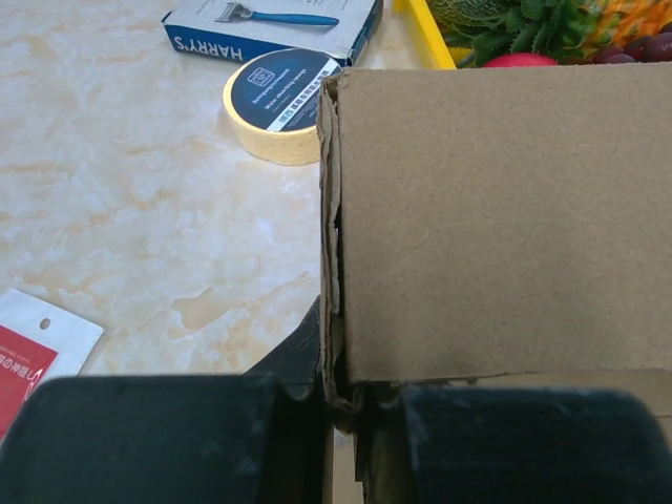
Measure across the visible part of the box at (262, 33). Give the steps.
Actual size ≈ 20.1 cm
Edge pixels: (167, 33), (372, 33)
Size in the image = 372 - 167 = 205 px
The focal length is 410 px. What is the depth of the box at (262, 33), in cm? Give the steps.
Distance = focal length * actual size / size in the image = 410 * 20.1 / 205 = 40.2 cm
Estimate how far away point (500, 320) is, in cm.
6.7
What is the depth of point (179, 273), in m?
0.307
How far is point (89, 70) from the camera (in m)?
0.417
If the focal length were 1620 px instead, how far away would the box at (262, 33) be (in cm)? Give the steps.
Distance = focal length * actual size / size in the image = 1620 * 20.1 / 205 = 158.8 cm
